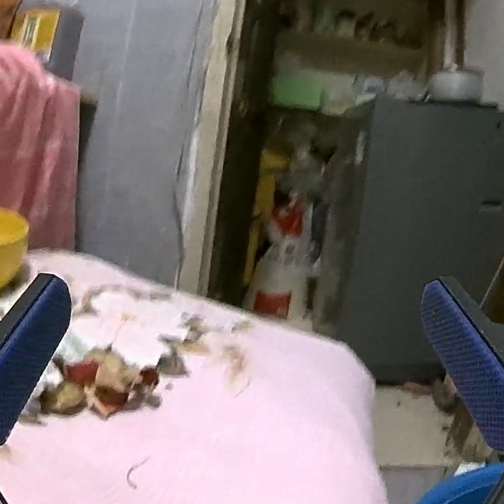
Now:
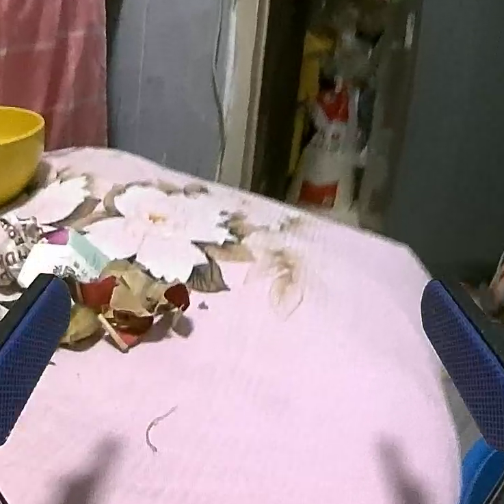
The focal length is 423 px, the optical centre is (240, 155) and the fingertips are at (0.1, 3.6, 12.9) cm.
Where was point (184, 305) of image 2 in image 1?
[154, 384]
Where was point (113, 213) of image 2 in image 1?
[90, 311]
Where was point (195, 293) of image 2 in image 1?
[163, 375]
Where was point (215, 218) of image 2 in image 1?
[177, 319]
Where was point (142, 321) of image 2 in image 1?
[119, 395]
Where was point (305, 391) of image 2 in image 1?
[254, 448]
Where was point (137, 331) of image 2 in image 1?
[115, 403]
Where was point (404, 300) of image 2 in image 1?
[337, 384]
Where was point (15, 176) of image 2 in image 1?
[1, 271]
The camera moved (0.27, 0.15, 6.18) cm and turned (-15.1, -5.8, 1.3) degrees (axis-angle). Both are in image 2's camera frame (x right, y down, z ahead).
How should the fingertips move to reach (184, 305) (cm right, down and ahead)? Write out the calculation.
Same point in image 1: (154, 384)
Lens distortion: too large to triangulate
Depth by eye ≈ 19.8 cm
Right of the camera ≈ -2.8 cm
Down from the camera ≈ 7.4 cm
Offset = (right, down, depth) − fingertips = (-2.8, 7.4, 19.8) − (0.1, 3.6, 12.9) = (-2.9, 3.8, 6.9) cm
Between the fingers? no
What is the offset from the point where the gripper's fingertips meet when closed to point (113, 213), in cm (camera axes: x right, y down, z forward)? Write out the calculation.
Same point in image 1: (90, 311)
Lens distortion: too large to triangulate
Depth by eye ≈ 29.9 cm
Right of the camera ≈ -9.3 cm
Down from the camera ≈ 4.2 cm
Offset = (right, down, depth) − fingertips = (-9.3, 4.2, 29.9) − (0.1, 3.6, 12.9) = (-9.4, 0.6, 17.0) cm
Between the fingers? no
